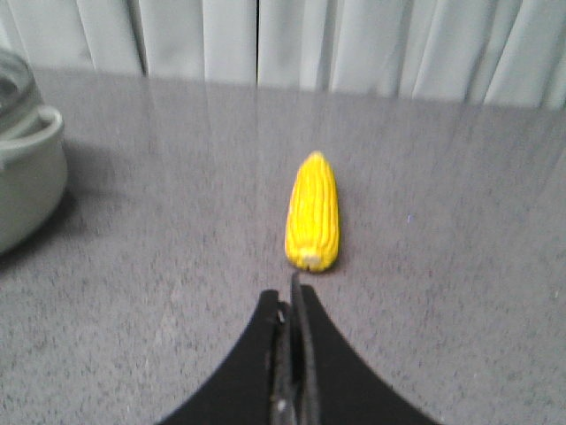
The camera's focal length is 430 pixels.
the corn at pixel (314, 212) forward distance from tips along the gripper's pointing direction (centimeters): 29
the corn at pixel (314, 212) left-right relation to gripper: right
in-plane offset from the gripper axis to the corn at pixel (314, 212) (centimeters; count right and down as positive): (3, 8)
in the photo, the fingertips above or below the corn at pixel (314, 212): below
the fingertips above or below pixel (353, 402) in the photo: above
